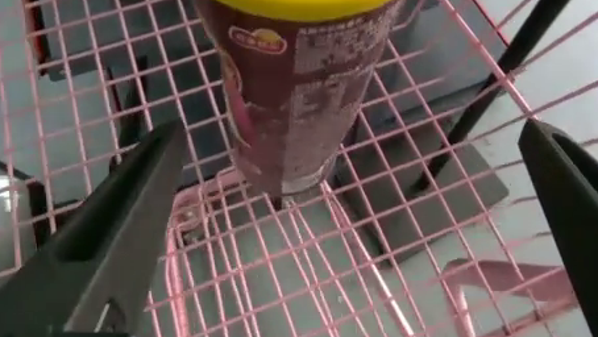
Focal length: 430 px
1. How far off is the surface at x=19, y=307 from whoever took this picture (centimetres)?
6.9 cm
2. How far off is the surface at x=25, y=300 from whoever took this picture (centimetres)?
7.0 cm
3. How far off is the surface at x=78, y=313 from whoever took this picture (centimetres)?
6.8 cm
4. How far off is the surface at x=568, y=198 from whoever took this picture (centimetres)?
9.6 cm
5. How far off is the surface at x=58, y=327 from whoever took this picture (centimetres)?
6.5 cm
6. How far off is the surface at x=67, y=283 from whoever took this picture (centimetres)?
7.2 cm
